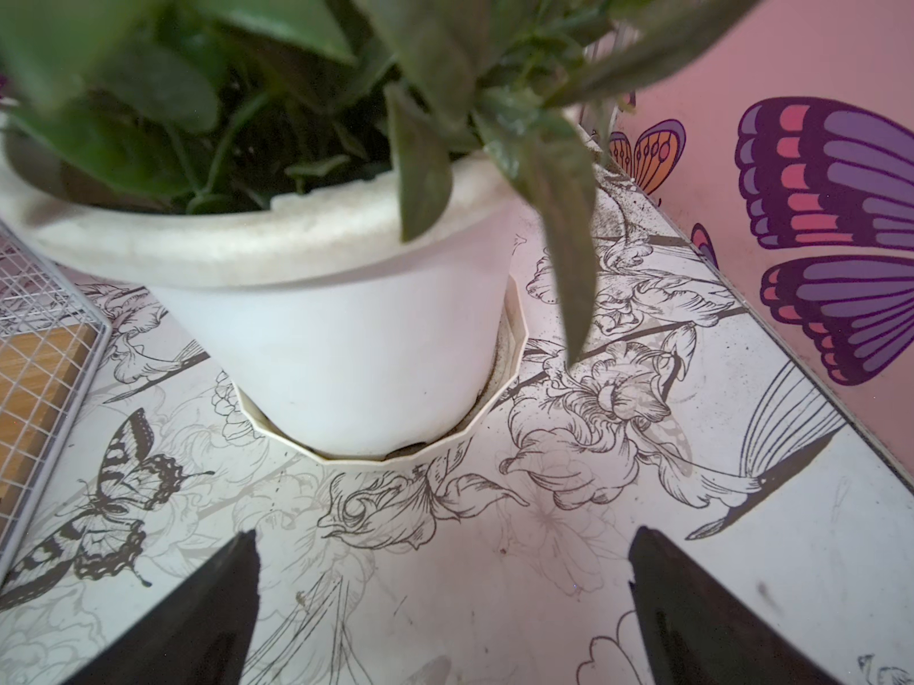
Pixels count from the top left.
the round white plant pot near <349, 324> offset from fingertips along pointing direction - 2.8 centimeters.
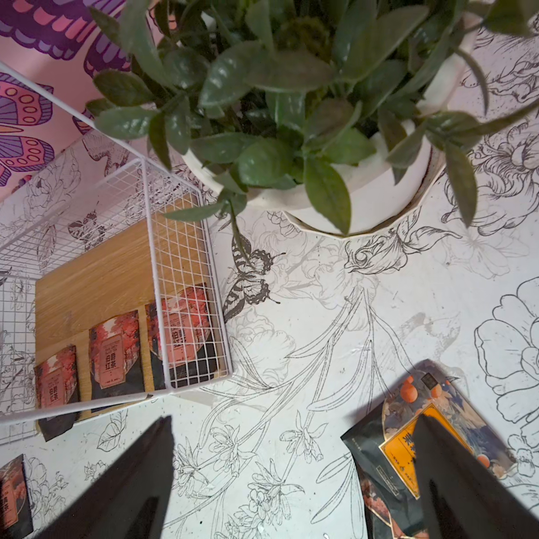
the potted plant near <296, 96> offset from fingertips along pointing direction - 4.8 centimeters.
